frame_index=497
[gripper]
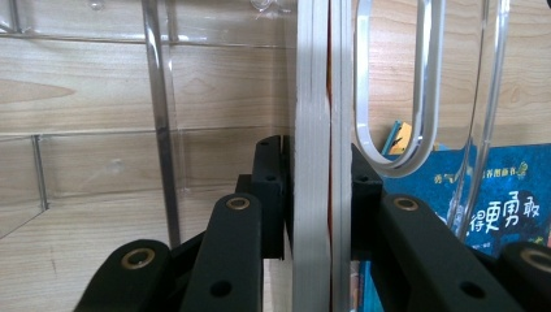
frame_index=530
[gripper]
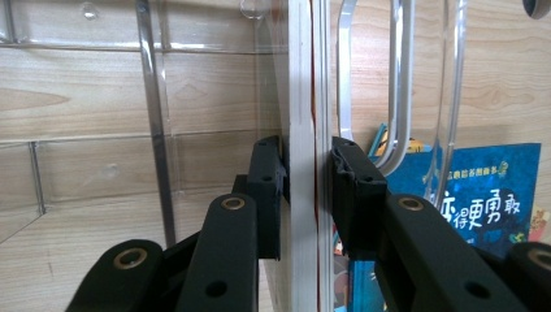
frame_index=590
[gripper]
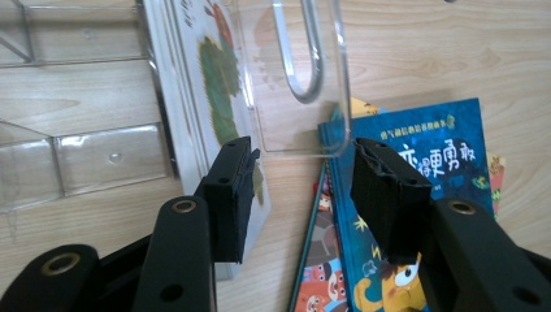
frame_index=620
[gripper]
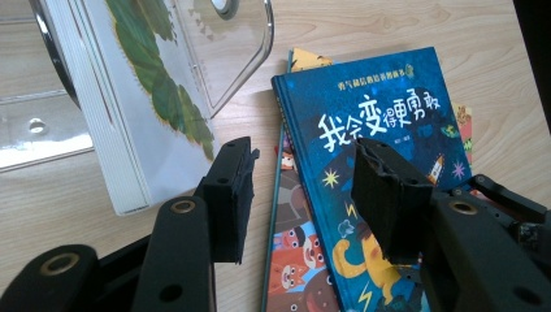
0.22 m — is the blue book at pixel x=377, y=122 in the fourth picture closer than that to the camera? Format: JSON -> {"result": false}
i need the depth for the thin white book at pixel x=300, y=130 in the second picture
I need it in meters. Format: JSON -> {"result_m": 0.095}
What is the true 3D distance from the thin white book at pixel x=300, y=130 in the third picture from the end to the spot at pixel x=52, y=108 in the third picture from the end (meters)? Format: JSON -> {"result_m": 0.170}
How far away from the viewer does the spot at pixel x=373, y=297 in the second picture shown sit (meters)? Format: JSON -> {"result_m": 0.242}
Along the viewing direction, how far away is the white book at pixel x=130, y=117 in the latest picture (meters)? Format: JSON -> {"result_m": 0.114}
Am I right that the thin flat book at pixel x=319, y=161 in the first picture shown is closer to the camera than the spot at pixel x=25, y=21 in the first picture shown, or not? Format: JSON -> {"result": true}
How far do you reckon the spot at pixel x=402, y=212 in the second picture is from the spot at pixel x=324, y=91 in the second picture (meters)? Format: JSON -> {"result_m": 0.047}
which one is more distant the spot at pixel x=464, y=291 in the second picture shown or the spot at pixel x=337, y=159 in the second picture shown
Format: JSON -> {"result": "spot at pixel x=337, y=159 in the second picture shown"}
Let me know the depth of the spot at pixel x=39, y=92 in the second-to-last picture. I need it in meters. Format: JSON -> {"result_m": 0.210}
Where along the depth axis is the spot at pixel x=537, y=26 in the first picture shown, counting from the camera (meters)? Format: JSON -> {"result_m": 0.274}
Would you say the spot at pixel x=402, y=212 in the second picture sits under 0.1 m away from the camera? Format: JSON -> {"result": true}
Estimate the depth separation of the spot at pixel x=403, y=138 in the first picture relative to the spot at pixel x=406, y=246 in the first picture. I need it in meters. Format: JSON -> {"result_m": 0.163}
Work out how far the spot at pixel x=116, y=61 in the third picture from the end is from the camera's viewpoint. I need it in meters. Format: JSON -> {"result_m": 0.182}
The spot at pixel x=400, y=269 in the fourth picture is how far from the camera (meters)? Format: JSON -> {"result_m": 0.252}
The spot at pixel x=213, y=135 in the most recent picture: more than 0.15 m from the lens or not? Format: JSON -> {"result": true}
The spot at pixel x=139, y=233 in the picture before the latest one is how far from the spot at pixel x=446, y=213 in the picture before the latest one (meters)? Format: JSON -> {"result_m": 0.230}
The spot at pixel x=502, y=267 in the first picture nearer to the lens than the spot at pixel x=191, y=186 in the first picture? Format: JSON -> {"result": true}
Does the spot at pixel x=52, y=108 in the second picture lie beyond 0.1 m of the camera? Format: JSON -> {"result": true}
